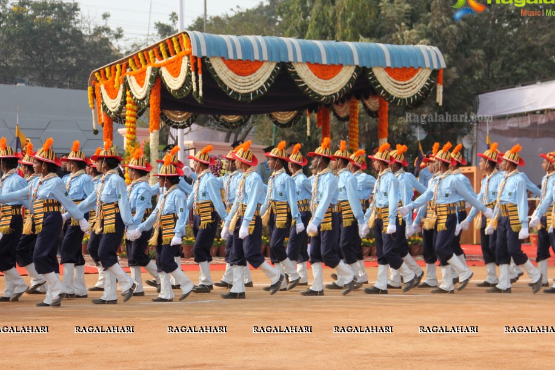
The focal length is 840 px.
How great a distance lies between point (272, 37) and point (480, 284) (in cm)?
728

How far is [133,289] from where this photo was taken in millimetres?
10694

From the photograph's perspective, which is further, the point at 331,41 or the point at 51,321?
the point at 331,41

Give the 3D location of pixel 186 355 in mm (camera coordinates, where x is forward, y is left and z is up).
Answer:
(6895, 740, -1397)

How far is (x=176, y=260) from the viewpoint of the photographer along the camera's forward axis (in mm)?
12113

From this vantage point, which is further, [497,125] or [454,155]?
[497,125]

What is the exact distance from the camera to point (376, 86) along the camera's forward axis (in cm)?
1818

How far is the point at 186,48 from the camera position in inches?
642

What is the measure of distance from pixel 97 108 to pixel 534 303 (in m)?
13.5

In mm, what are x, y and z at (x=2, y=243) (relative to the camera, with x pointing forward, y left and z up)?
(10412, 3380, -723)

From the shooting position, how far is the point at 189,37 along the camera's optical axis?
16117mm

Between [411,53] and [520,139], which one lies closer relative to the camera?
[411,53]

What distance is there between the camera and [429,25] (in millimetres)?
28724

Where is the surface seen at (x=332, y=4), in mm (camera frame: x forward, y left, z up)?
(29753, -1955, 6366)

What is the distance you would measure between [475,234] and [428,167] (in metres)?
7.47

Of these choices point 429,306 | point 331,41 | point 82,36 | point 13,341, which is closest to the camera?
point 13,341

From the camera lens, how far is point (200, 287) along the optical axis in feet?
38.4

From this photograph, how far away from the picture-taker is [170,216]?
10530mm

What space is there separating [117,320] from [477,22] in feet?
87.4

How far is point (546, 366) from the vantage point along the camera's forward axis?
6.55 meters

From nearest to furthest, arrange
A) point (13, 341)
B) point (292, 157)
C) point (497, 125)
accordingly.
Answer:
point (13, 341)
point (292, 157)
point (497, 125)

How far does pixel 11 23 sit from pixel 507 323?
41.7m

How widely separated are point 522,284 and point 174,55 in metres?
8.03
